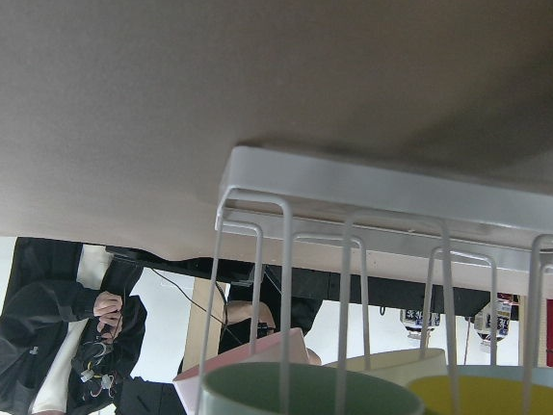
Does the gap between the lens and the spot at pixel (267,258) exceed 10 inches? (yes/no)
=> yes
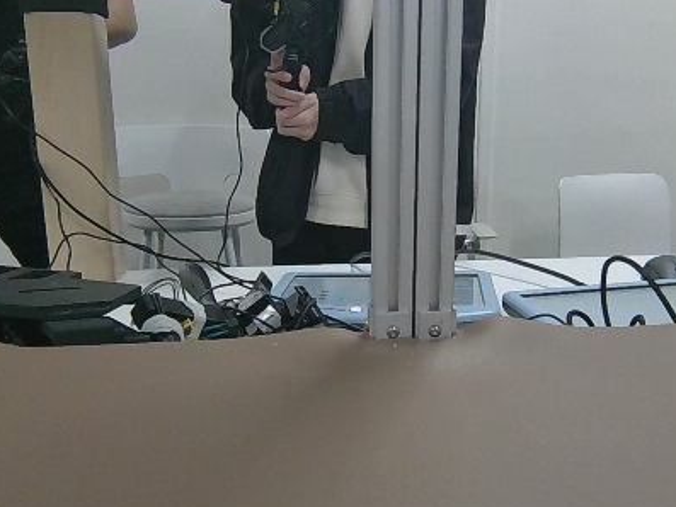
Does the gap between the lens and the spot at pixel (549,41) exceed 50 inches? (yes/no)
=> yes
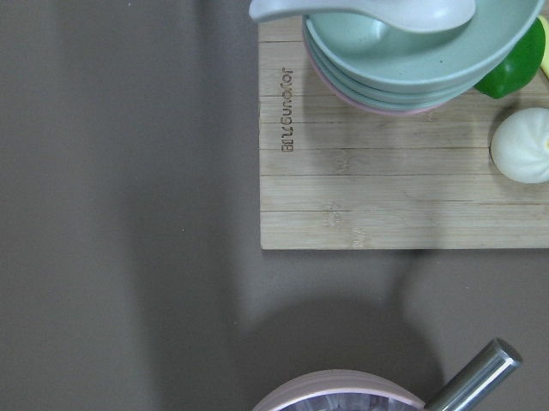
Does the gap between the lens and the spot at pixel (184,393) exceed 11 inches? (yes/no)
=> yes
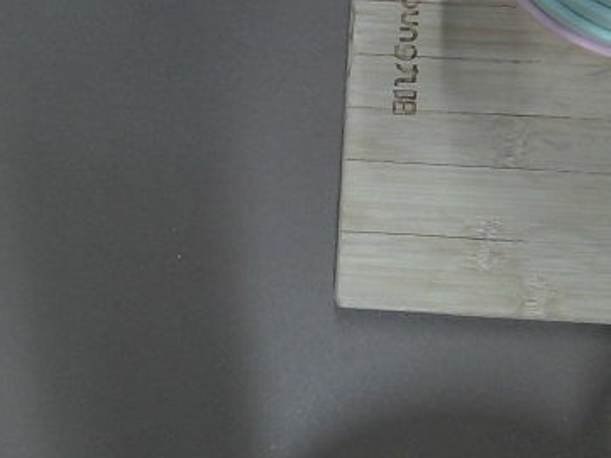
Does the gap between the lens and the spot at pixel (601,59) exceed 28 inches? (yes/no)
=> no
